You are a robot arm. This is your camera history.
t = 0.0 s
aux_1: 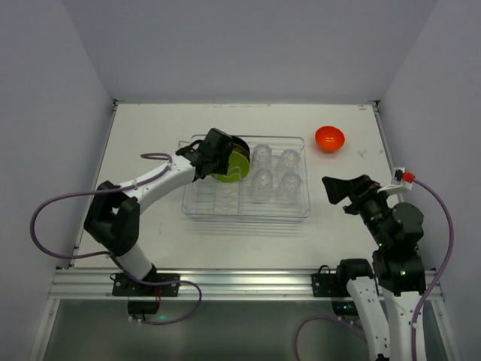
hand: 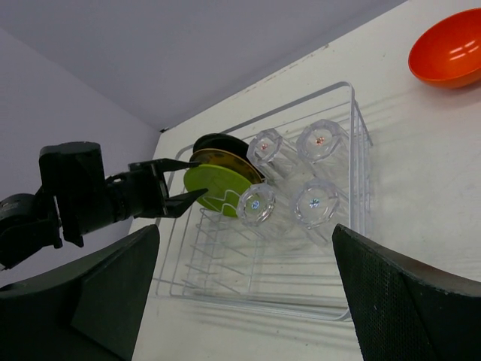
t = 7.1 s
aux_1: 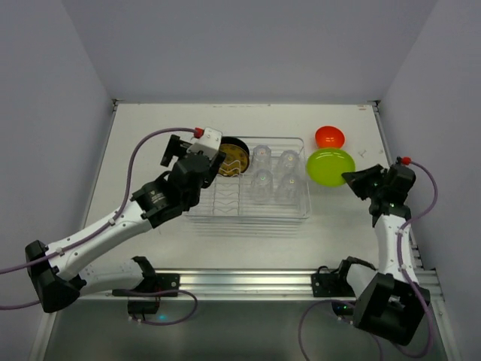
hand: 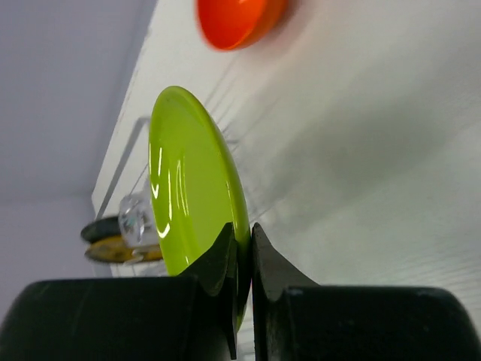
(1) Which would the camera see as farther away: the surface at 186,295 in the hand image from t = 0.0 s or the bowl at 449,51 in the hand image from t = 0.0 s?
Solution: The surface at 186,295 in the hand image from t = 0.0 s
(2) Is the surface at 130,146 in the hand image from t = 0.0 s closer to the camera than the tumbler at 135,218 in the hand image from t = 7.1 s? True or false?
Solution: False
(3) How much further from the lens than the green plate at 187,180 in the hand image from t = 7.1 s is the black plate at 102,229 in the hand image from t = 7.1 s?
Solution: 21.2 centimetres
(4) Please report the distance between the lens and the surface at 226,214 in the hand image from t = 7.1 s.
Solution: 17.4 centimetres
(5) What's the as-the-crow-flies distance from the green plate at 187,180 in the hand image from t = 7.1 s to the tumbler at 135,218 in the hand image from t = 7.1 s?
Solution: 18.1 centimetres
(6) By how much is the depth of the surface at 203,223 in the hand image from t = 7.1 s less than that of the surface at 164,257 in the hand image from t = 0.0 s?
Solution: 51.0 centimetres
